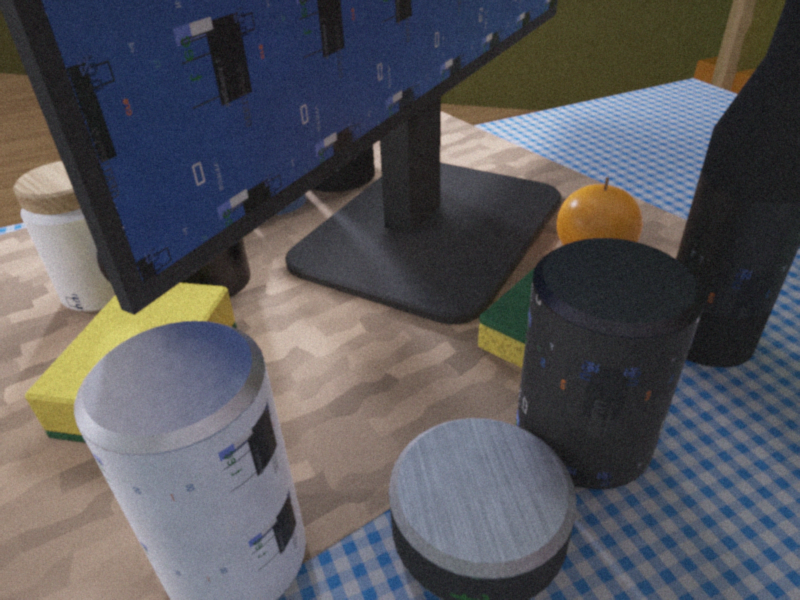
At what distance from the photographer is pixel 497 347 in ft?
1.27

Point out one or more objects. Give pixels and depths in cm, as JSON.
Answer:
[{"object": "monitor", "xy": [269, 125], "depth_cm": 29.8}]

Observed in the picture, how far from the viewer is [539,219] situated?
512 mm

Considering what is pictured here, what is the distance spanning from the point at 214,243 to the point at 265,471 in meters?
0.12

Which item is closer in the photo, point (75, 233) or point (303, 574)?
point (303, 574)

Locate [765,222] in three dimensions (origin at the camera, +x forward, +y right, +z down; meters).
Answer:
(0.317, 0.191, -0.040)

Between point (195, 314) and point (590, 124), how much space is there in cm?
51.4

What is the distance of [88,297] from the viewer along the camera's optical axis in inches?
17.08

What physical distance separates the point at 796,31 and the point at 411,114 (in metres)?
0.23

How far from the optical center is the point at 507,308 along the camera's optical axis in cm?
39.1

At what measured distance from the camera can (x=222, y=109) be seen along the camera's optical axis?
0.27 m

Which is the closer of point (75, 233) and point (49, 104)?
point (49, 104)

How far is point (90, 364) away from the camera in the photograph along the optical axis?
0.35 m

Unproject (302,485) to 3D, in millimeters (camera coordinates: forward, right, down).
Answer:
(322, -52, 98)

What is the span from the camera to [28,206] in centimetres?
39.4

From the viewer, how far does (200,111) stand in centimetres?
25.8

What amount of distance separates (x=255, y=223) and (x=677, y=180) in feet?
1.44

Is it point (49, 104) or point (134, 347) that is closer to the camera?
point (49, 104)
